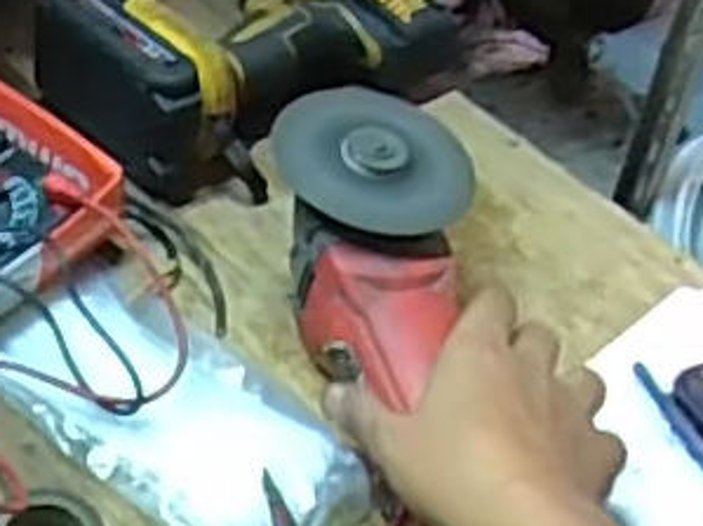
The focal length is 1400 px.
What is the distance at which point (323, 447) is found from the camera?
631mm

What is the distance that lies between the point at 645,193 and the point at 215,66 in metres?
0.29

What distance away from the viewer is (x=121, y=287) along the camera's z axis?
689mm

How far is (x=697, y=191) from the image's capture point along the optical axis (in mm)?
866

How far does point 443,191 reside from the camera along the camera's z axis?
65.2cm

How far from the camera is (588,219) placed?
78.2cm

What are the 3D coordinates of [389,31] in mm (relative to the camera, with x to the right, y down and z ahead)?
(21, -133, 801)

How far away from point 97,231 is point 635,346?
0.877 ft

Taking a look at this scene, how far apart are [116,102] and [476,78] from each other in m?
0.46

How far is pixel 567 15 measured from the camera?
104.8cm

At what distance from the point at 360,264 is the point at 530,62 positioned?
53.5cm

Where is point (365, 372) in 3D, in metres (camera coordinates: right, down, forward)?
(0.005, 0.047, 0.613)

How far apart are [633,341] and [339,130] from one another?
0.18m

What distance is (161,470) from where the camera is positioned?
0.61 metres

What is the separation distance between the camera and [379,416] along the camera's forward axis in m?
0.55

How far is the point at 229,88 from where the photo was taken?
73.6 cm

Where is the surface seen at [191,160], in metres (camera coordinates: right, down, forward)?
(-0.086, -0.055, 0.743)

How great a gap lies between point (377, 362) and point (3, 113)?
24.7cm
